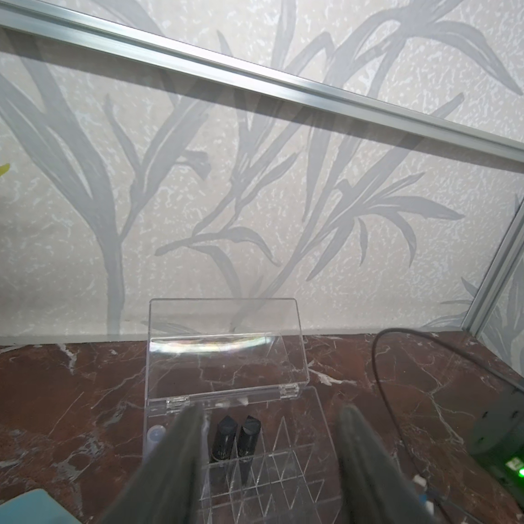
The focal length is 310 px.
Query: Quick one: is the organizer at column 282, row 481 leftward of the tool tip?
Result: no
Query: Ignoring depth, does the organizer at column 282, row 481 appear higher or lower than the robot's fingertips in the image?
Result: lower
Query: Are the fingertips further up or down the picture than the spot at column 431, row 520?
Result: up
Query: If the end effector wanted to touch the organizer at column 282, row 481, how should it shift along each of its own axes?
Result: right 0.7 inches, down 11.2 inches and forward 5.3 inches
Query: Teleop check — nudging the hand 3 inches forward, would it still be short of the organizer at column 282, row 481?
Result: yes
